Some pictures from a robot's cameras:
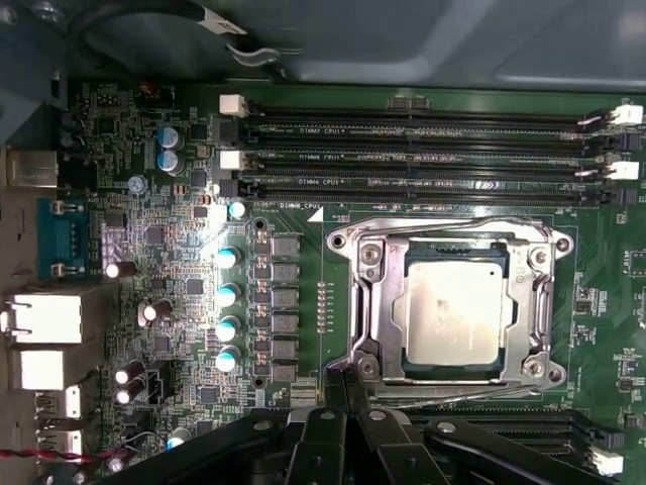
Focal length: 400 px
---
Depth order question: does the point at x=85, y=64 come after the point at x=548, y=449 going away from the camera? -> no
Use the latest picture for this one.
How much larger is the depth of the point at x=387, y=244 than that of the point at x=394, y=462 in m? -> 0.08 m
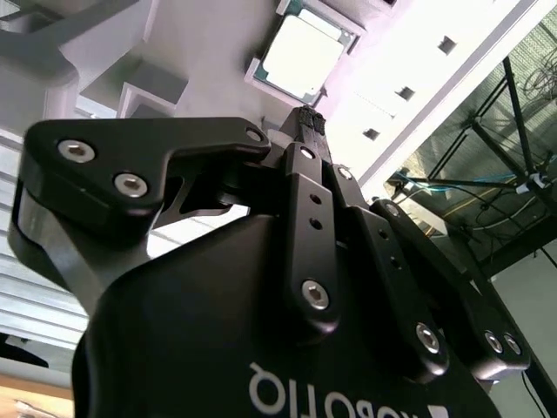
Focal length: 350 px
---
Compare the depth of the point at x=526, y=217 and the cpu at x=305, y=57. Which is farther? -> the point at x=526, y=217
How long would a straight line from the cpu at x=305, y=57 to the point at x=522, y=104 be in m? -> 1.25 m
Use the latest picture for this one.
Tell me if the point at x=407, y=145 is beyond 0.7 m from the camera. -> no
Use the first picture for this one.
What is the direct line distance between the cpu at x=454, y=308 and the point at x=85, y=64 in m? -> 0.17 m
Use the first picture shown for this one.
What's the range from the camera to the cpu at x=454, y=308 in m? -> 0.16 m
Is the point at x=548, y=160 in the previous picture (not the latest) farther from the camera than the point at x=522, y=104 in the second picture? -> no
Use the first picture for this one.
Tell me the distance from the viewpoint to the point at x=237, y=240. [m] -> 0.17 m
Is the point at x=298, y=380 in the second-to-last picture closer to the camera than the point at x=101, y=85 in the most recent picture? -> yes
